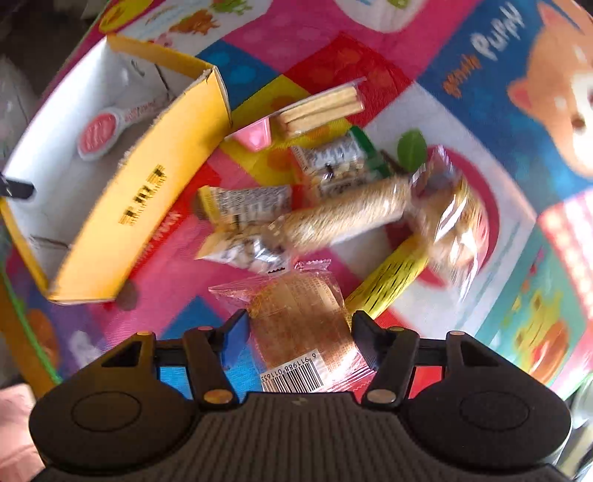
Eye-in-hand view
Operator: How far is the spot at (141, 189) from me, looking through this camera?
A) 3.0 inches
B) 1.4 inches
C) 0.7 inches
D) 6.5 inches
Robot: D
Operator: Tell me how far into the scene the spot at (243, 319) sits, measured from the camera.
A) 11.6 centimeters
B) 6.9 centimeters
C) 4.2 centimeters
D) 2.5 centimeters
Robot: A
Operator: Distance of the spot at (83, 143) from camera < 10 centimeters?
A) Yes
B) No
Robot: B
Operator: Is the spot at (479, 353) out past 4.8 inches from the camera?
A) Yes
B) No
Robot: B
